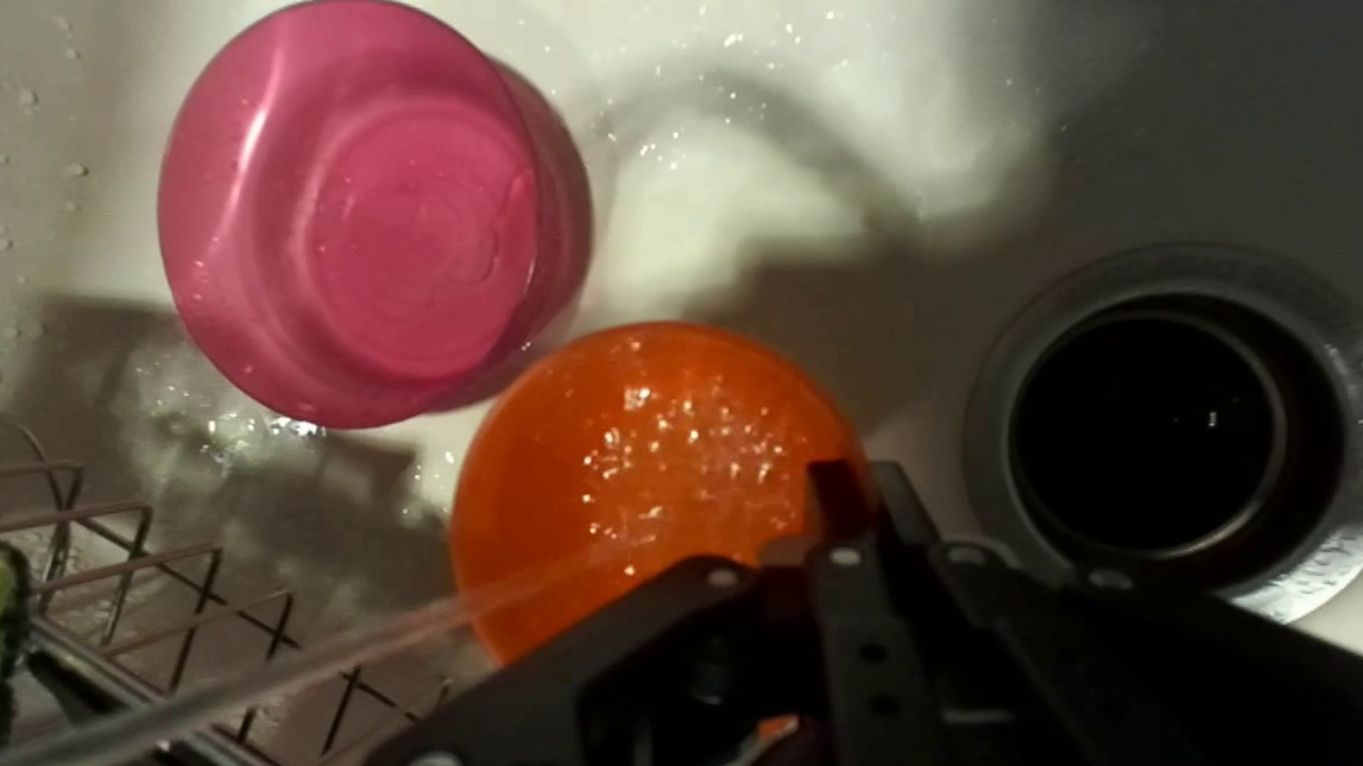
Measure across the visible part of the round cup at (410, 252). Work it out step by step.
True span ≈ 12.2 cm
Opposite edges: (184, 99), (535, 337)
Span in pixels = sqrt((535 - 184)^2 + (337 - 99)^2) = 424 px
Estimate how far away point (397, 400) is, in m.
0.268
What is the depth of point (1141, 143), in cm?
24.3
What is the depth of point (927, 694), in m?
0.091
